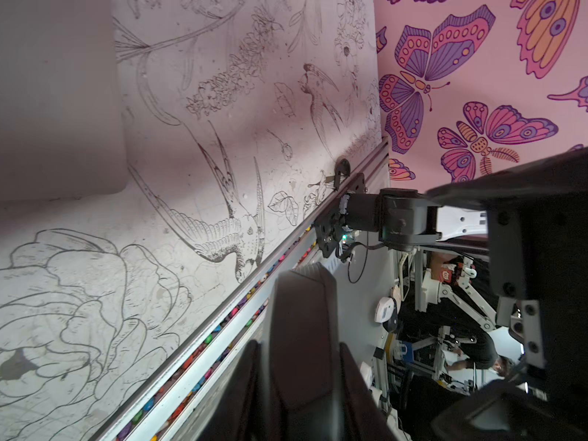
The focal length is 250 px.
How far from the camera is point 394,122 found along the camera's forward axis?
63.9 cm

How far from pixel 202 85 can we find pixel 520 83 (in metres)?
0.603

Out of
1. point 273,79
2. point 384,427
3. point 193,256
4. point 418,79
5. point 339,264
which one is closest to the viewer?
point 384,427

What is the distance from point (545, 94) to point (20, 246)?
75.0 centimetres

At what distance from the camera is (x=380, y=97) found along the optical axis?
0.629m

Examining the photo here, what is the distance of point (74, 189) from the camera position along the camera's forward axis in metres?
0.151

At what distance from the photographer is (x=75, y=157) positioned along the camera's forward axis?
0.150 metres

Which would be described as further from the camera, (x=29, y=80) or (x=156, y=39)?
(x=156, y=39)

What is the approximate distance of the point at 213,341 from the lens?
9.81 inches

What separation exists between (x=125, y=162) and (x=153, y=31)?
0.092 metres

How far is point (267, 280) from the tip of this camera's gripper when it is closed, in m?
0.216

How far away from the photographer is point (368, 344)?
0.664 metres

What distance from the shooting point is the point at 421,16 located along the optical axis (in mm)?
511

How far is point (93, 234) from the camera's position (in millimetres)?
162

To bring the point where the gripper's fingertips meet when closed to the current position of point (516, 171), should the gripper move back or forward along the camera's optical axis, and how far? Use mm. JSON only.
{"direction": "forward", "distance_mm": 32}

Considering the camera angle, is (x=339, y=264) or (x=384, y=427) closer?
(x=384, y=427)

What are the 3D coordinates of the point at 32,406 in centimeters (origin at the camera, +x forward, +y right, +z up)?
(14.7, -15.2, -10.2)

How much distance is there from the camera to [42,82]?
0.442ft

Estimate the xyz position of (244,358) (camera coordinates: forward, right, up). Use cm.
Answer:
(8.2, -1.6, -4.2)

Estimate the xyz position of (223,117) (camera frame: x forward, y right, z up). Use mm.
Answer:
(234, -67, 91)

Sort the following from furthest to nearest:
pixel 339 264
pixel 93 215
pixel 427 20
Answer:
pixel 427 20, pixel 339 264, pixel 93 215

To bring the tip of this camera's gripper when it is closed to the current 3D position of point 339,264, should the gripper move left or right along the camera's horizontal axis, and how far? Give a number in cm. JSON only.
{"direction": "right", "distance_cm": 8.5}

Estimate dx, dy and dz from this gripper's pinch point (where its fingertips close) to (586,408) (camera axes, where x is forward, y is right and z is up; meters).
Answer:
(0.026, 0.144, -0.039)

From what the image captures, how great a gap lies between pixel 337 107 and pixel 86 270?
39.2cm

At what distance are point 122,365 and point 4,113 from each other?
0.532 feet

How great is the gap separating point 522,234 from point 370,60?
499 millimetres

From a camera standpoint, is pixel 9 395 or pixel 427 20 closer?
pixel 9 395
